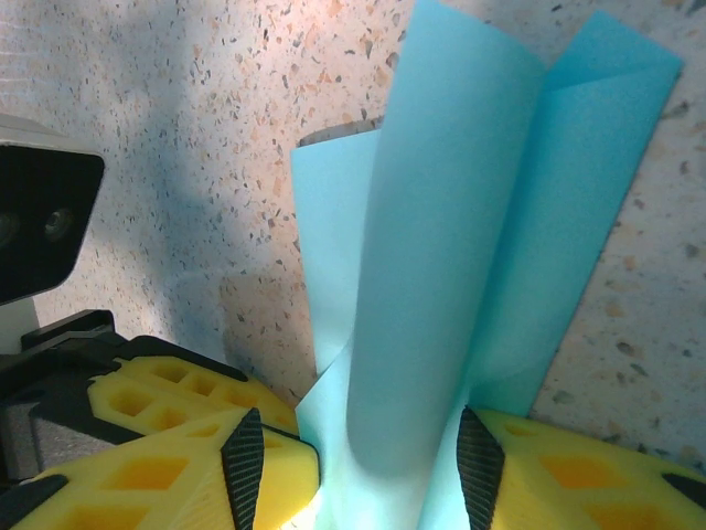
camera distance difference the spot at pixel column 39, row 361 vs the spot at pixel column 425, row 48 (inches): 1.7
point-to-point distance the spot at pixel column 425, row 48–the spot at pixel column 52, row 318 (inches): 15.7
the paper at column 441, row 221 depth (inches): 3.1
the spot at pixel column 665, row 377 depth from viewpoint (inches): 2.6
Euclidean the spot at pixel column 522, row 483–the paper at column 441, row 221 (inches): 1.7
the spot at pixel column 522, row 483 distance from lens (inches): 2.4
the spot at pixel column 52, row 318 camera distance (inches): 14.2
